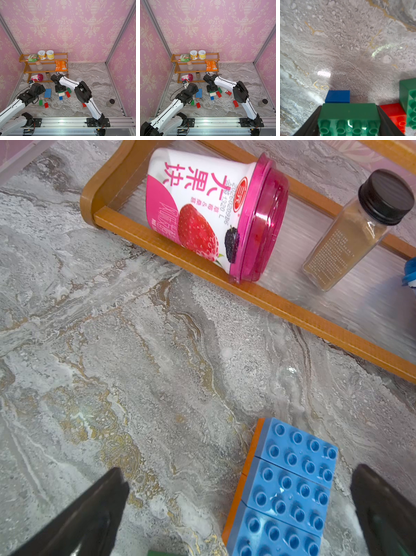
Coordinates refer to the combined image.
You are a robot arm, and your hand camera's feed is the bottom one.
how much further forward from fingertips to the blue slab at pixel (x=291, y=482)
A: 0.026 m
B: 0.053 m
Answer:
B
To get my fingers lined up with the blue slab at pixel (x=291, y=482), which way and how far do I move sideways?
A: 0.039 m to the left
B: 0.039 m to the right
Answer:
B
